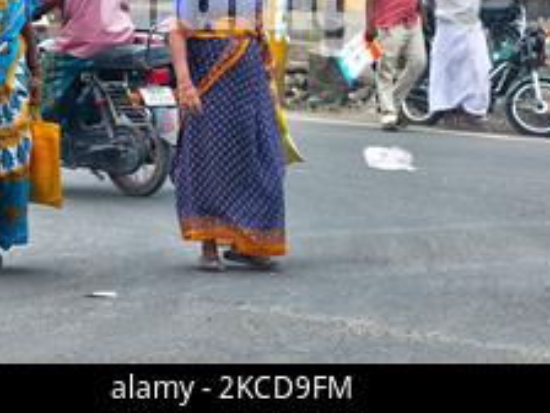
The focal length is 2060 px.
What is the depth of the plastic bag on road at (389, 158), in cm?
1395.3
